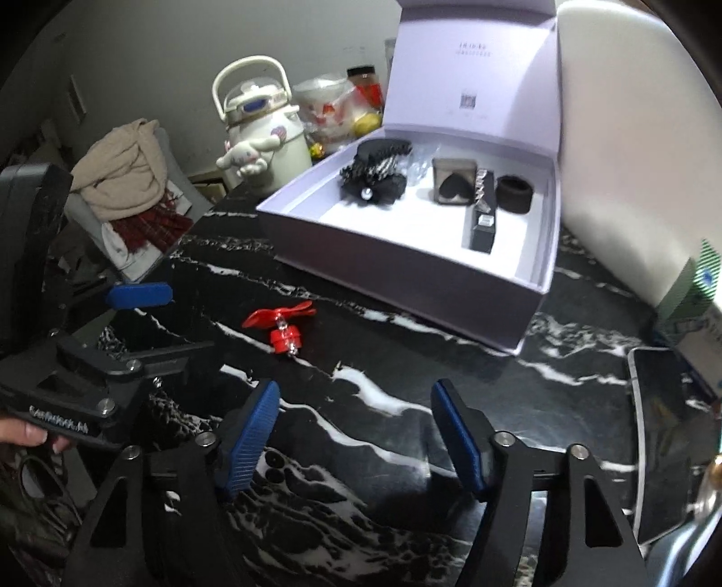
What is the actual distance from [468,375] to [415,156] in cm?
27.1

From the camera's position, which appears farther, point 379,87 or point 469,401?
point 379,87

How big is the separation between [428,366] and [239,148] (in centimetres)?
30.0

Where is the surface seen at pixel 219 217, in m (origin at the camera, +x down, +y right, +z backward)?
(-0.131, -0.197, -0.352)

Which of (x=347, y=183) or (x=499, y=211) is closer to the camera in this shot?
(x=499, y=211)

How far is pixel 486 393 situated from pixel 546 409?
4.1cm

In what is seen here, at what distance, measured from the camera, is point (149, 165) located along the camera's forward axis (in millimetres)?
628

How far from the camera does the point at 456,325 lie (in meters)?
0.173

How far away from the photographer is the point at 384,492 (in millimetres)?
122

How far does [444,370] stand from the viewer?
0.528 feet

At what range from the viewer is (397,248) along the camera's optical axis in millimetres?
155

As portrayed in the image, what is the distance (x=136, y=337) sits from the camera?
0.231m

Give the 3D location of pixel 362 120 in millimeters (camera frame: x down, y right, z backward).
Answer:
(-313, 11, -388)

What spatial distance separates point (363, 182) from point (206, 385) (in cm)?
23.6

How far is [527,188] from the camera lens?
22.2 centimetres

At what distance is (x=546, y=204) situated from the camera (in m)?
0.217

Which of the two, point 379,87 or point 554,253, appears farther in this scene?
point 379,87

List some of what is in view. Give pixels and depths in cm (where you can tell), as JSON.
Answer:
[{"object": "black ring", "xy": [514, 192]}, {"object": "grey heart-window case", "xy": [454, 183]}, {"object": "phone", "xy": [668, 434]}, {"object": "black bow clip", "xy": [376, 173], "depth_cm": 25.3}, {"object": "red hair clip", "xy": [282, 328], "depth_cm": 17.5}, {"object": "dark slim carton", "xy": [482, 230], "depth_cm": 19.3}]
